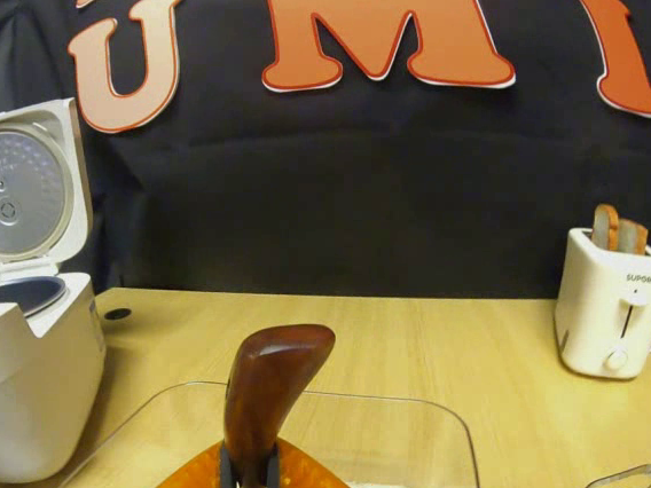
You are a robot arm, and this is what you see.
Which is farther from the spot the photo was taken from, the spot at pixel column 553, row 347 or the spot at pixel column 485, row 328? Return JSON.
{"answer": "spot at pixel column 485, row 328"}

From the camera's point of view, which is nearer: the spot at pixel column 157, row 201 or the spot at pixel column 53, row 453? Return JSON.
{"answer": "spot at pixel column 53, row 453"}

Say the depth of the spot at pixel column 32, row 455. (Unit: inches) Return JSON.
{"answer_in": 6.9}

Find the real distance, not the image one, between the spot at pixel column 503, row 72 and the spot at pixel column 32, row 455. (Unit: inches) Return JSON.
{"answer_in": 29.0}

Range to the spot at pixel column 503, row 72, in inches? Return JSON.
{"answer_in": 17.1}

What's the distance between the spot at pixel column 115, row 371 and the spot at pixel column 553, row 347, in inches? Return JSON.
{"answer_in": 23.9}

I want to know how far the spot at pixel column 115, row 371 is from the camera. (Unit: inches) Return JSON.
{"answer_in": 15.9}

